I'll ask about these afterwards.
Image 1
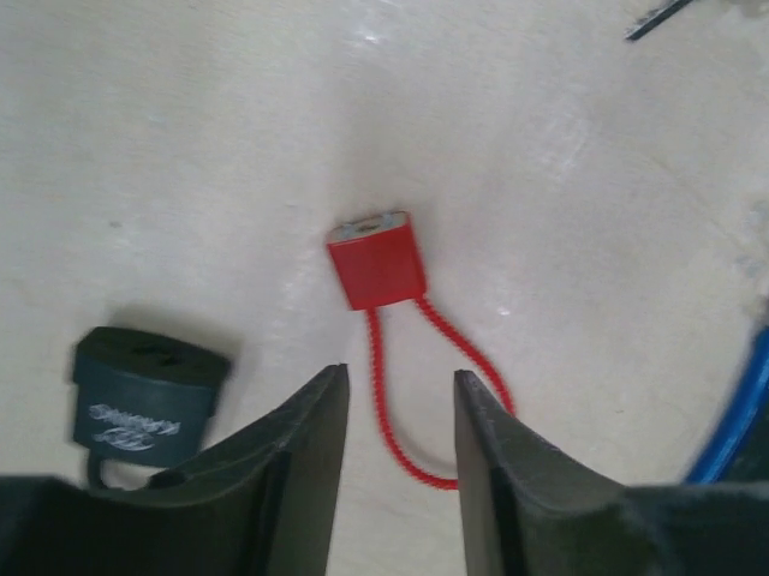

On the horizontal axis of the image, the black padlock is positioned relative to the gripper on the left.
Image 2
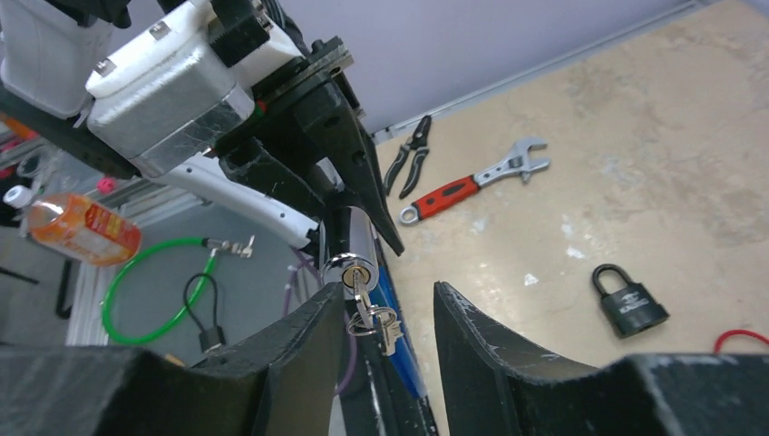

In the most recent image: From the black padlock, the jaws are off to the left as seen in the photo.
